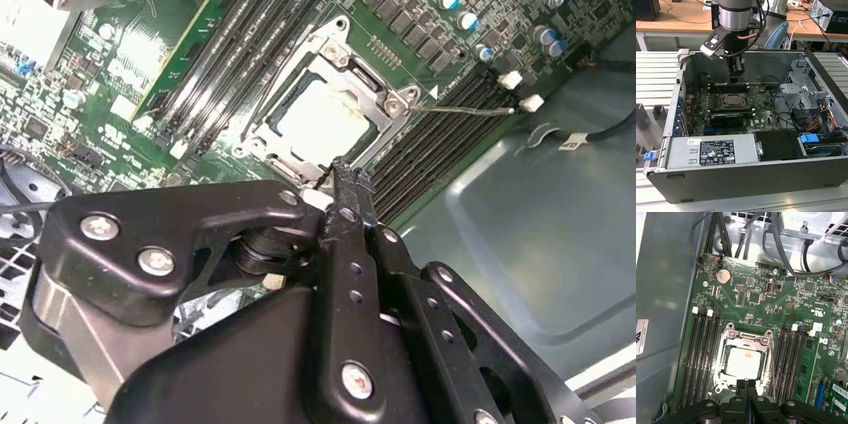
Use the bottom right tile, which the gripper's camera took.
What depth would a depth sensor at the camera report for the spot at pixel (801, 355)?
=> About 24.3 centimeters.
Please identify which of the spot at pixel (802, 408) and the cpu cover at (748, 339) is nearest the camera.
=> The spot at pixel (802, 408).
As seen in the photo, which lies farther from the camera: the spot at pixel (732, 222) or the spot at pixel (680, 321)?
=> The spot at pixel (732, 222).
